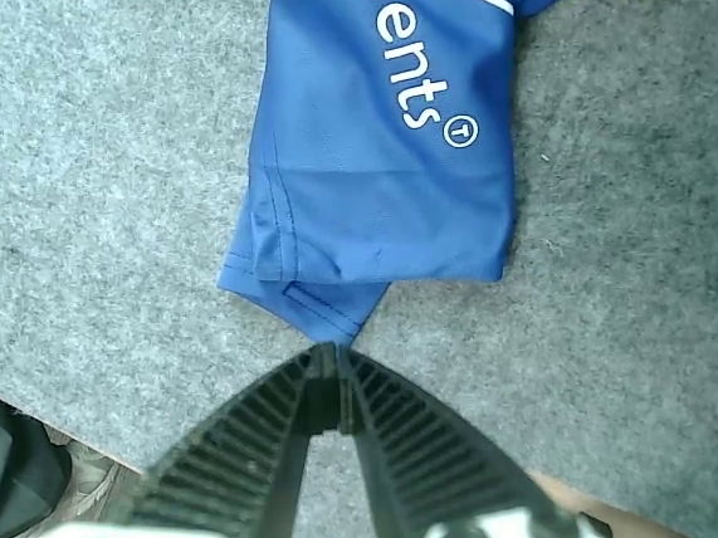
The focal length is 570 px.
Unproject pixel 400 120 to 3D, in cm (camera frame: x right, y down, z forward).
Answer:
(1.6, -5.6, 21.4)

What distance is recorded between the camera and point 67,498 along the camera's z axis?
0.798 m

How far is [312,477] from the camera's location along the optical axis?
0.908 feet

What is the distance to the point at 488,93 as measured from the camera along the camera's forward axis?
8.19 inches

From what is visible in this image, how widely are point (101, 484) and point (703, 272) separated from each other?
0.844 metres

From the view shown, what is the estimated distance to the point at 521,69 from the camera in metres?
0.235

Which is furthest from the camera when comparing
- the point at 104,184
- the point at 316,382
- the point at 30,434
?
the point at 30,434

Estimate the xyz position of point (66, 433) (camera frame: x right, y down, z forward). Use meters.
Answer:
(-0.152, 0.085, 0.300)

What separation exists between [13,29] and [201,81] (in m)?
0.102

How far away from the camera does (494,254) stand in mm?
229

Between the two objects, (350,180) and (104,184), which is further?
(104,184)

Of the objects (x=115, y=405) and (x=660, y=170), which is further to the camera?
(x=115, y=405)

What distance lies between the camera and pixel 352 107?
0.221 m

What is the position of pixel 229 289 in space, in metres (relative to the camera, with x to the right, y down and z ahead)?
(-0.058, 0.009, 0.257)

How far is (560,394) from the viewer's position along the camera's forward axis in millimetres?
246

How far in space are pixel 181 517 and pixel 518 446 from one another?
0.656 ft

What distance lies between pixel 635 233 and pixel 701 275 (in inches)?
1.22

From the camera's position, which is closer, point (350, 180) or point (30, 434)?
point (350, 180)

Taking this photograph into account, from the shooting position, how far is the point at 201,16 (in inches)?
10.22

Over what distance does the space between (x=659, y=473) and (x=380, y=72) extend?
201mm

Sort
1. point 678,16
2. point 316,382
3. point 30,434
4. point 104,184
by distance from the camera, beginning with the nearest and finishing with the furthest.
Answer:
point 316,382
point 678,16
point 104,184
point 30,434

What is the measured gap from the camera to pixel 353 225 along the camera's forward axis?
239 mm

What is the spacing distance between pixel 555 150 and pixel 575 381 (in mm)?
99
